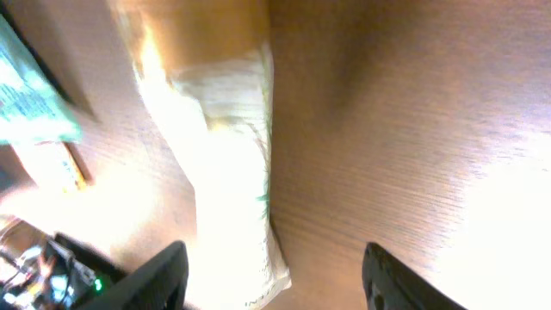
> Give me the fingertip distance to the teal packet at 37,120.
around 213 mm
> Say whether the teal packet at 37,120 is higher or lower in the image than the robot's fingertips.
higher
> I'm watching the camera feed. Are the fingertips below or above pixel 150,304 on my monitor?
above
